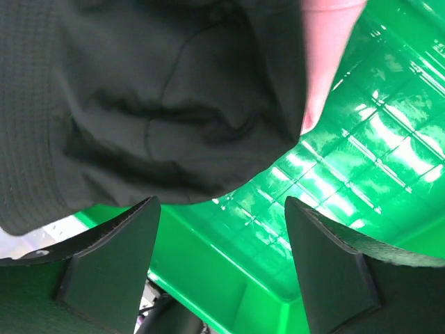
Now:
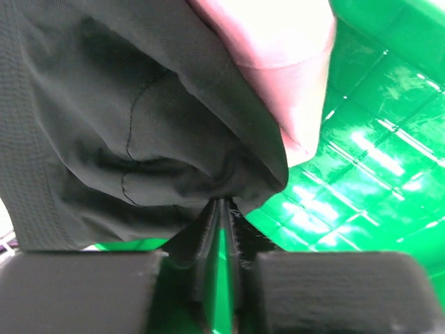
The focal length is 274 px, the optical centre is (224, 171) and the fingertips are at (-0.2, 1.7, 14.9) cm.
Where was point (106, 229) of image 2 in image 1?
[104, 190]
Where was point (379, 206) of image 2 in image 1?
[362, 177]
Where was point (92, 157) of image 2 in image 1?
[114, 104]
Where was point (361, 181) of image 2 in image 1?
[350, 153]
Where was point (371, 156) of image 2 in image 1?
[361, 129]
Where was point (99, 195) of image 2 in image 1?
[103, 151]
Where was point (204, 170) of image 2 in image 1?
[231, 120]
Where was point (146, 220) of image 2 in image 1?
[149, 181]
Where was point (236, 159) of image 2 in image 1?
[258, 112]
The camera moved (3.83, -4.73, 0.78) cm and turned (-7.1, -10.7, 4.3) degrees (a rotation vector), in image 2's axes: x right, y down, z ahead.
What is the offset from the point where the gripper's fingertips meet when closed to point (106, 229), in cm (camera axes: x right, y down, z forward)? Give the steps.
Match in image 1: (104, 190)
Lens distortion: small
Without the rotation = (104, 190) rotated by (7.1, 10.7, -4.3) degrees = (162, 162)
Disparity in y = 162 - 229 = -67 px
Pixels from centre = 162 - 171 = -9 px
Depth = (focal length · move down - pixels from centre · move ahead) / disparity = (274 · (-4.73) - (-9) · 0.78) / (-67) = (-1296.02 - (-7.02)) / (-67) = -1289 / (-67) = 19.2 cm
Right of the camera = (x - centre x) · depth / focal length = (106 - 224) · 19.2 / 274 = -8.3 cm
Down from the camera = (y - centre y) · depth / focal length = (229 - 171) · 19.2 / 274 = 4.1 cm
From the fingertips = (right, down, depth) - fingertips = (-8.3, 4.1, 19.2) - (-0.2, 1.7, 14.9) = (-8.1, 2.4, 4.3) cm
Between the fingers? no
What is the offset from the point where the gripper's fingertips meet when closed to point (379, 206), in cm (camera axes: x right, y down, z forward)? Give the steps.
Match in image 1: (362, 177)
Lens distortion: small
Without the rotation = (362, 177) rotated by (7.1, 10.7, -4.3) degrees = (434, 128)
Disparity in y = 128 - 206 = -78 px
Pixels from centre = 128 - 171 = -43 px
Depth = (focal length · move down - pixels from centre · move ahead) / disparity = (274 · (-4.73) - (-43) · 0.78) / (-78) = (-1296.02 - (-33.54)) / (-78) = -1262.48 / (-78) = 16.2 cm
Right of the camera = (x - centre x) · depth / focal length = (379 - 224) · 16.2 / 274 = 9.2 cm
Down from the camera = (y - centre y) · depth / focal length = (206 - 171) · 16.2 / 274 = 2.1 cm
From the fingertips = (right, down, depth) - fingertips = (9.2, 2.1, 16.2) - (-0.2, 1.7, 14.9) = (9.4, 0.4, 1.3) cm
Between the fingers? no
